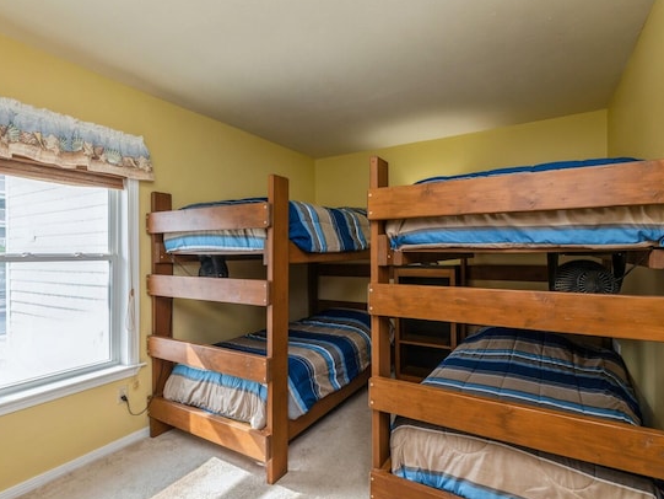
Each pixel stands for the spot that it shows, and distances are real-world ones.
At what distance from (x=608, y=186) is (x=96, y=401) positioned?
2.85m

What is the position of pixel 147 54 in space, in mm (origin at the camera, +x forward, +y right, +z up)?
(2047, -1057, 1120)

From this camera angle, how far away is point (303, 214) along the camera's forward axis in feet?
7.22

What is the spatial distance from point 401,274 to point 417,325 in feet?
2.03

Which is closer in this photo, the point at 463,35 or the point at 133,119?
the point at 463,35

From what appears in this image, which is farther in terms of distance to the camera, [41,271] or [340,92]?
[340,92]

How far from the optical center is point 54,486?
1.98 metres

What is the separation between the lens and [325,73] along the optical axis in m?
2.28

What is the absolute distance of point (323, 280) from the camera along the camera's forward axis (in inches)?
171

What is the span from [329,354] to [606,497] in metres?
1.74

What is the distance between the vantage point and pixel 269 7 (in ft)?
5.45

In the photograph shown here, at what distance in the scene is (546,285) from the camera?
3.11m

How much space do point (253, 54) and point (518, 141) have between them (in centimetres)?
245

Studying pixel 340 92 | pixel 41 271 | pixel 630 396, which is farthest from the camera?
pixel 340 92

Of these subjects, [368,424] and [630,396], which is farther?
[368,424]

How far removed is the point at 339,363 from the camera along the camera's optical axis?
2687 millimetres

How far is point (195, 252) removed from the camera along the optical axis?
7.65 ft

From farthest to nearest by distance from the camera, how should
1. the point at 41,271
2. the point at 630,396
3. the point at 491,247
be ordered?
the point at 41,271
the point at 630,396
the point at 491,247

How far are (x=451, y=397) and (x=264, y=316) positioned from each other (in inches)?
94.5

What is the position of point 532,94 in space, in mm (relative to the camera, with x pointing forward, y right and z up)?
(2555, 1469, 1139)

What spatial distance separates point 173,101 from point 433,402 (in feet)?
8.74

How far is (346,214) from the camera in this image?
271 cm

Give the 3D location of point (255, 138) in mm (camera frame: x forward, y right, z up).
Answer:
(3502, -748, 1099)
